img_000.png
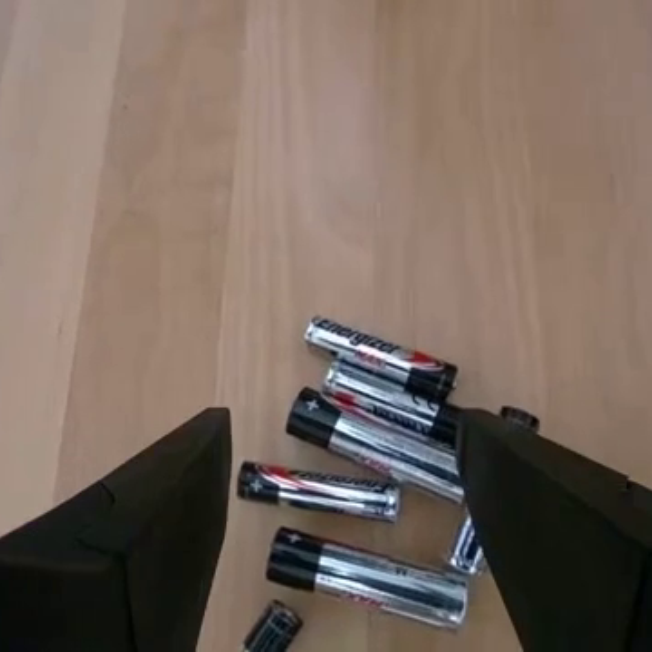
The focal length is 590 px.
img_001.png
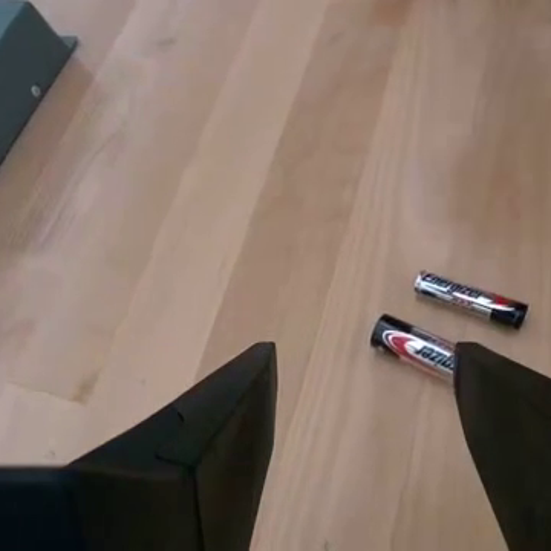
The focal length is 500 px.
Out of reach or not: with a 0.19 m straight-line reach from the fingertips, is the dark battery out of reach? No.
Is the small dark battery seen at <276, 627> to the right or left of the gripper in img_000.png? Left.
